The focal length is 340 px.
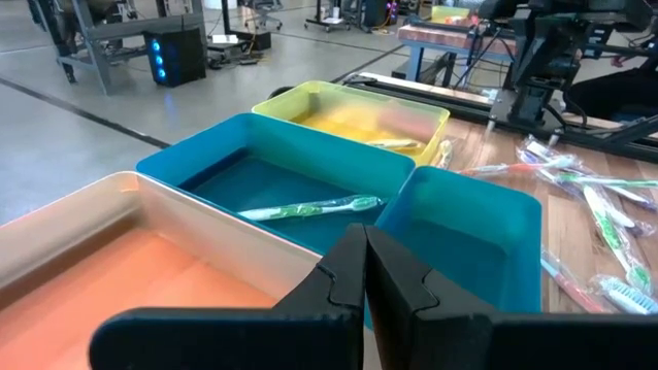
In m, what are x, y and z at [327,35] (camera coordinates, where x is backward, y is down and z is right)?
(-5.274, -2.356, -0.025)

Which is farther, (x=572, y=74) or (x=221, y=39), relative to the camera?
(x=221, y=39)

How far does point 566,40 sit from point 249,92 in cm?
307.6

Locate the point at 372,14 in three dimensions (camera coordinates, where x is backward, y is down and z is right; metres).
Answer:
(-5.402, -2.753, 0.709)

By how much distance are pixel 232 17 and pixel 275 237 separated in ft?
17.850

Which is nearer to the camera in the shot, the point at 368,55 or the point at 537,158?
the point at 537,158

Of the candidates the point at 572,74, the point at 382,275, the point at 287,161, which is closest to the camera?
the point at 382,275

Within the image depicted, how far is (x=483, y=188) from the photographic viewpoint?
1.149 ft

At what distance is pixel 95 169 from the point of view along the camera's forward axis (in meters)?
2.000

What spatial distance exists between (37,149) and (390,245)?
2836 mm

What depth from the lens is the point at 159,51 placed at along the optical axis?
3.057m

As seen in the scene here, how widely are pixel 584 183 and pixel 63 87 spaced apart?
400.1 cm

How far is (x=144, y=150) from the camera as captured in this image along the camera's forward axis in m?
2.217

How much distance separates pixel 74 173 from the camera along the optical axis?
6.426 ft

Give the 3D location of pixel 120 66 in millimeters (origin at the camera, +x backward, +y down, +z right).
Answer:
(-3710, -1319, -2324)

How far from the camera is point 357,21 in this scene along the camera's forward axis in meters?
5.471

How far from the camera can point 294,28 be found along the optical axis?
5452 millimetres

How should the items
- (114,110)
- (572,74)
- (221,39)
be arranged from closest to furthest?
(572,74) < (114,110) < (221,39)

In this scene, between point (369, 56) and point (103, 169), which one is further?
point (369, 56)

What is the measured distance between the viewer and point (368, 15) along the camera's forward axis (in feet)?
17.669

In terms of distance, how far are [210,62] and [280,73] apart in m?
0.778

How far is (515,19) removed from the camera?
42.0 centimetres

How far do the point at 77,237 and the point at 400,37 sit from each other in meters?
1.615
